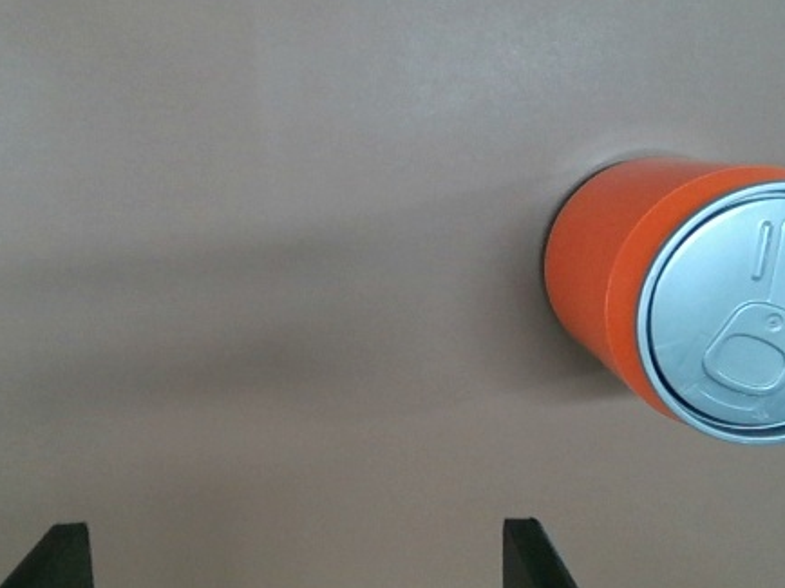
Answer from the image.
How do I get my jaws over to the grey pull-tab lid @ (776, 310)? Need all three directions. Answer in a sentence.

The grey pull-tab lid @ (776, 310) is 0.28m right, 0.01m up and 0.26m forward.

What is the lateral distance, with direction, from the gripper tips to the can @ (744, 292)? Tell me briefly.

Just about 0.26m right.

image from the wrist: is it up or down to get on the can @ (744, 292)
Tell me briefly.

Should be up.

